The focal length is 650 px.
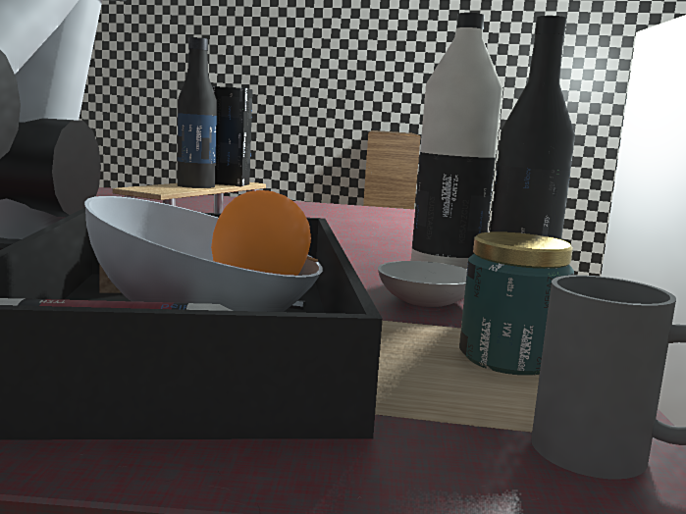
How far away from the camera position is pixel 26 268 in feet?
1.694

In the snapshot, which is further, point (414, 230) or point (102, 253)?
point (414, 230)

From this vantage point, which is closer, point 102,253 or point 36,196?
point 102,253

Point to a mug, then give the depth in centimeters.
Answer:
[615, 377], 34.8 centimeters

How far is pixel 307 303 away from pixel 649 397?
1.199ft

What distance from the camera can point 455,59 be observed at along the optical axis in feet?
2.360

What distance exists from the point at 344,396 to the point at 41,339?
17.0 cm

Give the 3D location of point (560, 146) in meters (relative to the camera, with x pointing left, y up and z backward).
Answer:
(-0.219, 0.111, -0.653)

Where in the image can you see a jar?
(510, 299)

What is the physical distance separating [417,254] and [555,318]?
0.405m

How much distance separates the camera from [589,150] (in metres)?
2.631

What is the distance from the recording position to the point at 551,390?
1.221ft

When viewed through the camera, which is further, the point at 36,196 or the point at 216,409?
the point at 36,196

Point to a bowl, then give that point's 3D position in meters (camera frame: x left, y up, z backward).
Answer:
[178,270], at (0.105, -0.008, -0.421)

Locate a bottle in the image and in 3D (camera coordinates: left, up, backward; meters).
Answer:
(536,145), at (-0.194, 0.112, -0.651)

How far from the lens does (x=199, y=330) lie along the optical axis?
364 mm

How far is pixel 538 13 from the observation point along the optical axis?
2.604 m

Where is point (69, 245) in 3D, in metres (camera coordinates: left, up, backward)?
(0.261, 0.011, -0.629)

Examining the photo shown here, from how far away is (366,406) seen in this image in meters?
0.385

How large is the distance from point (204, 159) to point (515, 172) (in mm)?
550

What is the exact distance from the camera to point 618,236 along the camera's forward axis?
1.400 metres
